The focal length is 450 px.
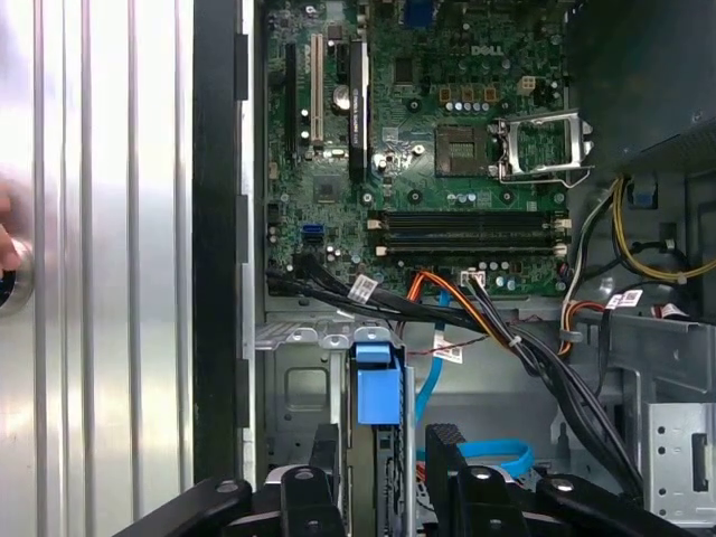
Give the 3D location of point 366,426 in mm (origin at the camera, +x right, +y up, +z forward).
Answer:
(6, -76, 220)

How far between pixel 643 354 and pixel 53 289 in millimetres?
445

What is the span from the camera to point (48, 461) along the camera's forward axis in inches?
14.55

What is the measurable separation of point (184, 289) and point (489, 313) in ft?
0.810

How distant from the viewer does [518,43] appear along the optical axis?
0.362 m

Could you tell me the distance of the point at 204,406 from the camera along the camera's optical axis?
0.647ft

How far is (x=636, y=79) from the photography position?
0.284 meters

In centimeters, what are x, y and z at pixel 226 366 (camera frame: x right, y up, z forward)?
(-5.7, -4.1, 19.8)

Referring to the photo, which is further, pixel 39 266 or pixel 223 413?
pixel 39 266

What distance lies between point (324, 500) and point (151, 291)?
12.72 inches

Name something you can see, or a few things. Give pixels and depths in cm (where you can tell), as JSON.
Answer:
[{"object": "light-blue flat cable", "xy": [498, 451]}, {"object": "motherboard", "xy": [448, 147], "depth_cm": 35.9}]

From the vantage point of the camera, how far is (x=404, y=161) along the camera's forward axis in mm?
360

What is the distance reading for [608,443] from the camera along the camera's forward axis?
0.841 feet

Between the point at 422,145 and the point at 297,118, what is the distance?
10.3 cm

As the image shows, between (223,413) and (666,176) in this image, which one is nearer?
(223,413)

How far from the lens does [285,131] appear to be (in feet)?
1.163

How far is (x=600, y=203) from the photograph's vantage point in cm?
35.5

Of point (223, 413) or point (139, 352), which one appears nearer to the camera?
point (223, 413)
